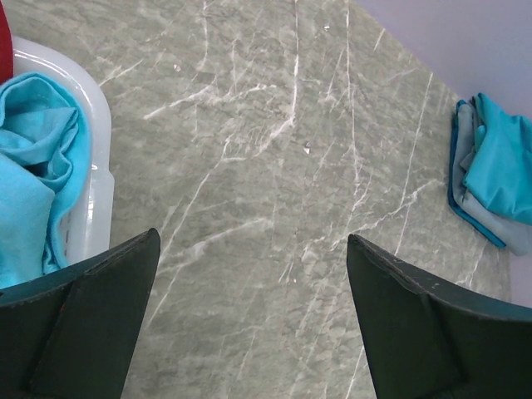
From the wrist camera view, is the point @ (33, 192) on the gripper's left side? yes
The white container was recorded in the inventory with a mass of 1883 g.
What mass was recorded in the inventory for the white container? 1883 g
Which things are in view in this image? Veined tabletop, white container, teal fabric, red item, folded fabric stack, black gripper fingers
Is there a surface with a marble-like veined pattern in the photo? Yes, there is.
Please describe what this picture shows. The picture shows a grey, veined tabletop viewed from above between two black gripper fingers, with a white container of crumpled teal fabric on the left and a stack of folded fabric on the right.
